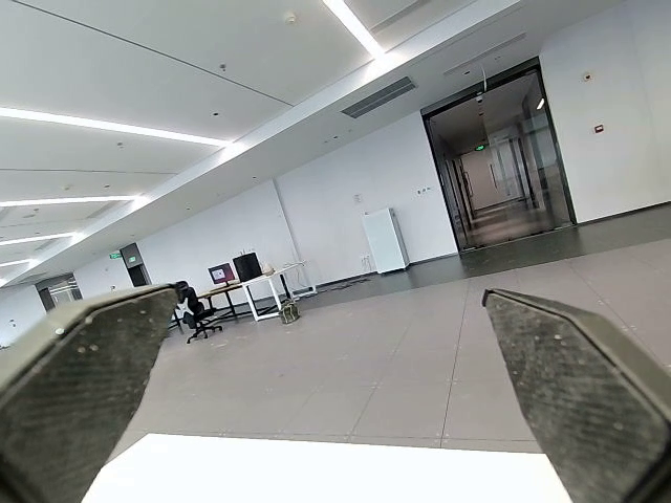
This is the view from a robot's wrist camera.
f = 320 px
<question>Tell me the distance from the viewpoint to the point at [152, 352]. Round it.</question>
<answer>3 inches</answer>
<question>Tell me the distance from the viewpoint to the point at [113, 401]. Round it.</question>
<answer>3 inches</answer>
<question>Tell me the distance from the viewpoint to the point at [38, 34]. Round it.</question>
<answer>66 inches</answer>
<question>Tell me the distance from the viewpoint to the point at [123, 403]. Round it.</question>
<answer>3 inches</answer>
<question>Measure the straight-line distance from the point at [123, 403] to the point at [581, 439]. Round it.</question>
<answer>4 inches</answer>
